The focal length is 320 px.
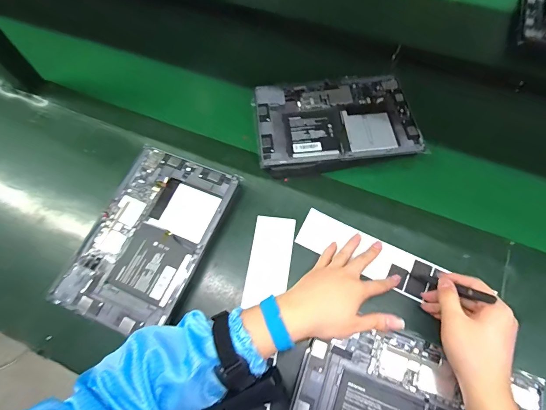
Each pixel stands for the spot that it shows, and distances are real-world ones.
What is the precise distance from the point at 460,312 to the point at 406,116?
32.1 cm

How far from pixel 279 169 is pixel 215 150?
13.3 centimetres

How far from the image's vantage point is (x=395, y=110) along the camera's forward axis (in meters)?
0.529

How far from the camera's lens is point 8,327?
1.408ft

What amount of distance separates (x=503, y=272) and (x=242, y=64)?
999 millimetres

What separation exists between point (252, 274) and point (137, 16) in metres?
0.942

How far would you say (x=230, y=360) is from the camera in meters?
0.335

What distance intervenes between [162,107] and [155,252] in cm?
66.9

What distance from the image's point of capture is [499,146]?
26.71 inches

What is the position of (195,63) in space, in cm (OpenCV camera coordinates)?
(-27.0, -49.0, 110.3)

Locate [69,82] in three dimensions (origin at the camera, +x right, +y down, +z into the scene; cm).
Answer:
(-48.9, -29.5, 76.7)

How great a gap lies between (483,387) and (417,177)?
334 mm

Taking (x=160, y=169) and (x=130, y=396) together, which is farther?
(x=160, y=169)

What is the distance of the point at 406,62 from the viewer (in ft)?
2.582

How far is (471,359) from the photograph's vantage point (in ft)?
1.059

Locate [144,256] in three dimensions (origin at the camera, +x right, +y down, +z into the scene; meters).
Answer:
(-0.179, 0.072, 0.444)

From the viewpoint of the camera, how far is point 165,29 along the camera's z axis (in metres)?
1.034

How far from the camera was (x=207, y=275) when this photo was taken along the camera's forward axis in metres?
0.455

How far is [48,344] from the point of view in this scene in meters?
0.432

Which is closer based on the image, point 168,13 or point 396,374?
point 396,374

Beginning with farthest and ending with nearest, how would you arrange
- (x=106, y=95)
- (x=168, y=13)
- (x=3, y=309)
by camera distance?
(x=168, y=13), (x=106, y=95), (x=3, y=309)

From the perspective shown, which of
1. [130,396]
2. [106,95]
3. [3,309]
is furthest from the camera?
[106,95]

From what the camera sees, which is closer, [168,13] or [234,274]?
[234,274]
